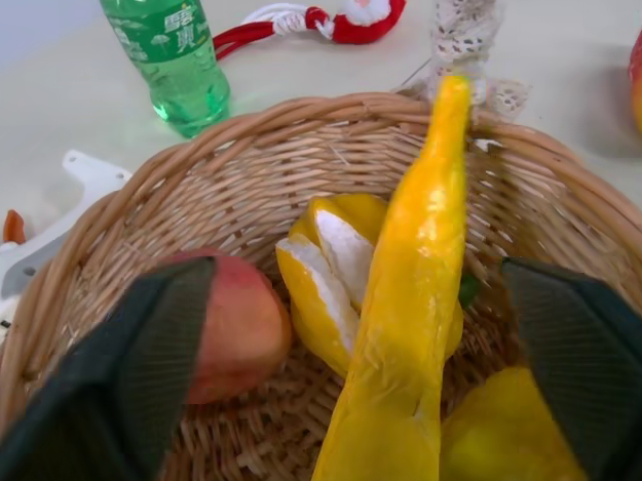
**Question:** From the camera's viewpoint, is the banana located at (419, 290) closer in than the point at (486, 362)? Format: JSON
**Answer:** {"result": true}

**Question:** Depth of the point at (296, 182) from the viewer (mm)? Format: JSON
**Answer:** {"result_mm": 195}

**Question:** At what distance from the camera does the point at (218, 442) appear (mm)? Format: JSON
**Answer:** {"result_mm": 179}

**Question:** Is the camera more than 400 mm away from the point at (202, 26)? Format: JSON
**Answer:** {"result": false}

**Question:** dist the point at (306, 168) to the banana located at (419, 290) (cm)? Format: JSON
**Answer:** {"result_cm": 8.6}

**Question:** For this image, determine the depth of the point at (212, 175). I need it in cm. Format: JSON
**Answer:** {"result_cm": 17.9}

